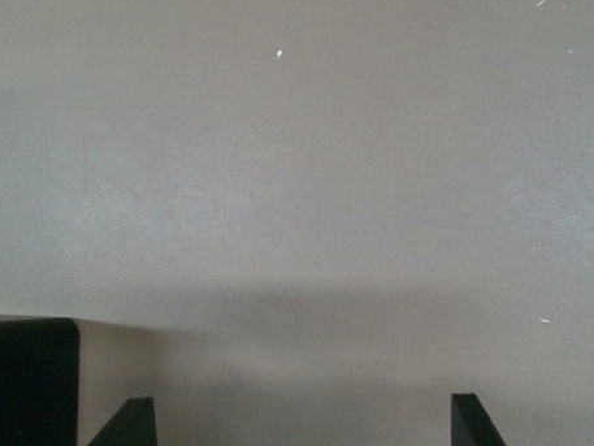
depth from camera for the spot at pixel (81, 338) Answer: About 315 mm.
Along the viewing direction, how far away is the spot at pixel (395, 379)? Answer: About 249 mm.
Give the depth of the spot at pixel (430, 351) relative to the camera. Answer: About 244 mm.
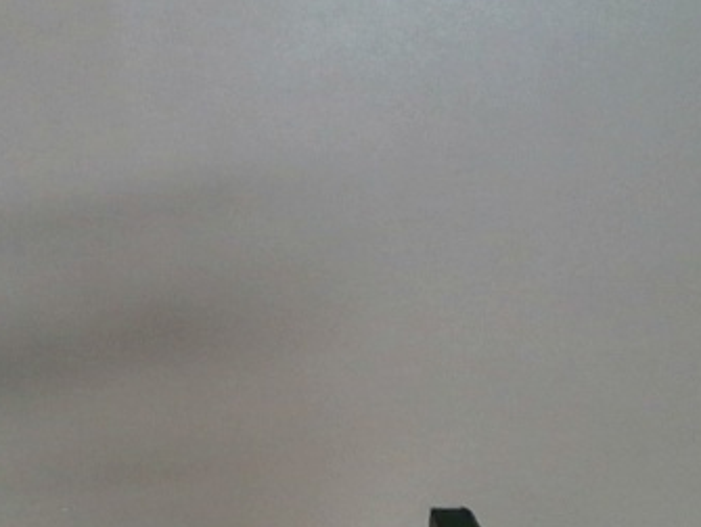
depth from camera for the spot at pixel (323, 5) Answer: About 578 mm.
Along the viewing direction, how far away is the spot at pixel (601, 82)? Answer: About 605 mm.
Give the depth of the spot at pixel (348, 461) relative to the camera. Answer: About 660 mm.
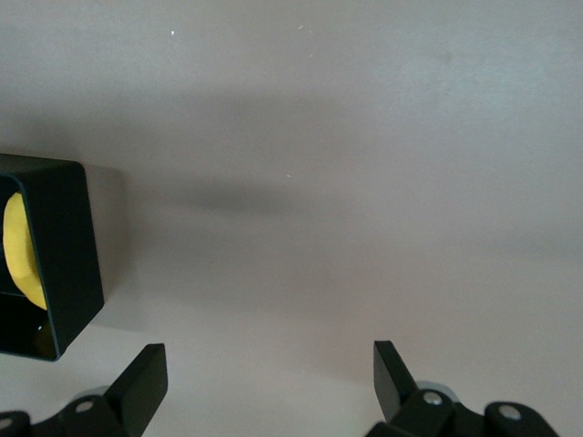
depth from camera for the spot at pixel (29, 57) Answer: About 413 mm.
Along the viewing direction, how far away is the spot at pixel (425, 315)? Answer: About 444 mm.
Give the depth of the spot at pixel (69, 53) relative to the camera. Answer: About 403 mm.
